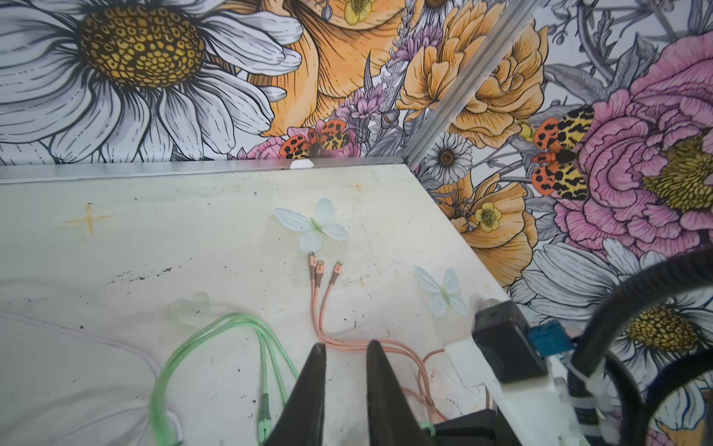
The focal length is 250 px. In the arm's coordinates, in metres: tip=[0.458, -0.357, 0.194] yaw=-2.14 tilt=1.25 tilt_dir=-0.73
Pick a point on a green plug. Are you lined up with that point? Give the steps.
Green plug: pixel (263, 420)
Where the gripper would land if lowered straight down: (255, 416)
Offset right in the picture: about 0.008 m
Offset up in the picture: about -0.003 m
Picture right, in the arm's axes = (cos(yaw), sin(yaw)) = (cos(-2.14), sin(-2.14)) = (-0.539, -0.842)
Picture up, in the arm's axes = (-sin(yaw), cos(yaw)) = (0.842, -0.539)
Move = offset right * picture right + offset up * picture up = 0.008 * (-0.539, -0.842) + (-0.003) * (0.842, -0.539) = (-0.007, -0.005) m
Target = tip + move = (0.458, -0.357) + (-0.007, -0.005) = (0.451, -0.362) m
Distance to move = sqrt((-0.007)^2 + (-0.005)^2) = 0.009 m
Lined up (within 0.02 m)? 0.009 < 0.02, so yes
